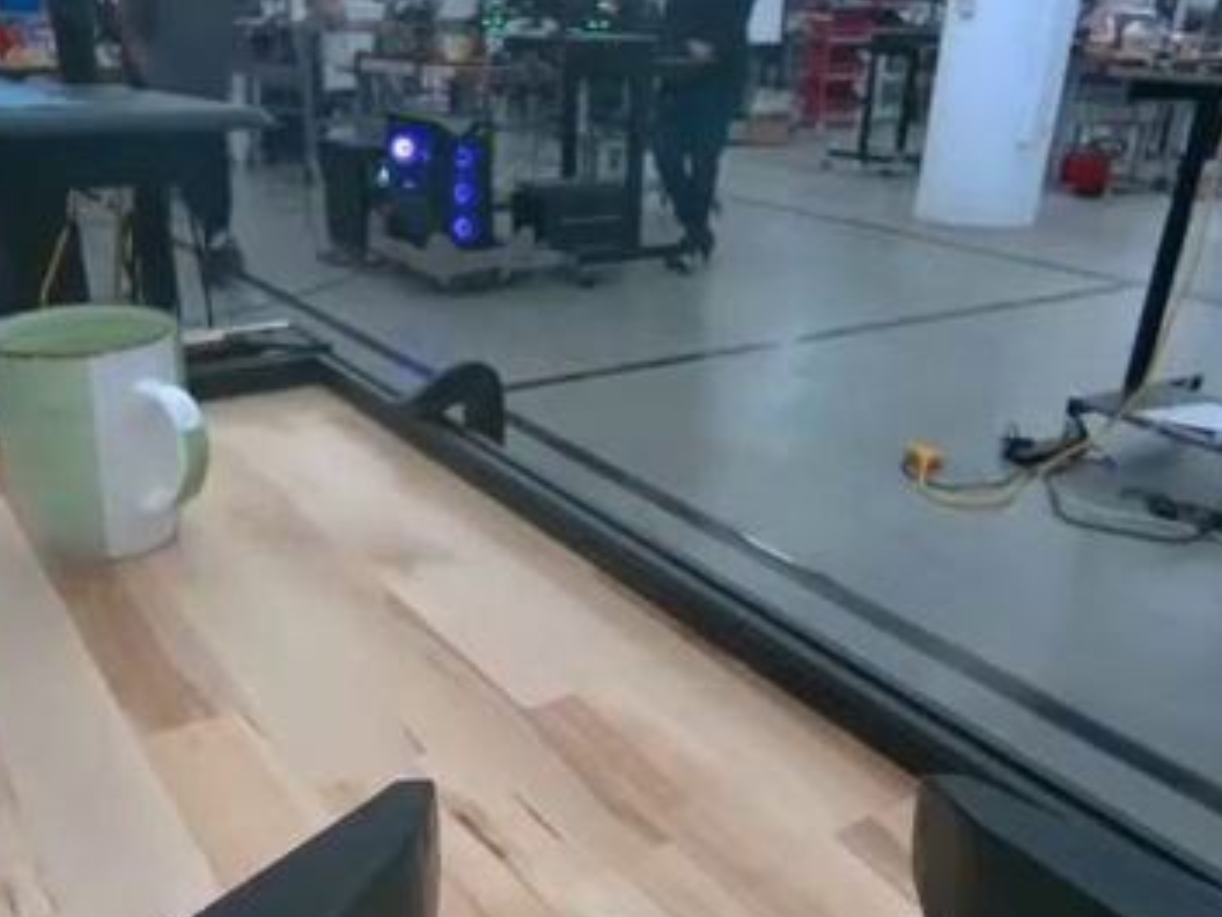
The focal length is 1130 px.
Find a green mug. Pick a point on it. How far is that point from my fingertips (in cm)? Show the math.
Where the fingertips would meet: at (679, 815), depth ≈ 10.9 cm
Green mug: at (85, 373), depth ≈ 48.2 cm
Ahead = object depth - fingertip depth = 48.2 - 10.9 = 37.3 cm
Right of the fingertips ≈ -21.8 cm
Down from the fingertips ≈ -12.6 cm
Total distance = √(ahead² + right² + down²) = √(37.3² + (-21.8)² + (-12.6)²) = 45.0 cm
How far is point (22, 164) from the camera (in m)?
1.000
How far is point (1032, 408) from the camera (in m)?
3.570
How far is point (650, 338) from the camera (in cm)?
419.5
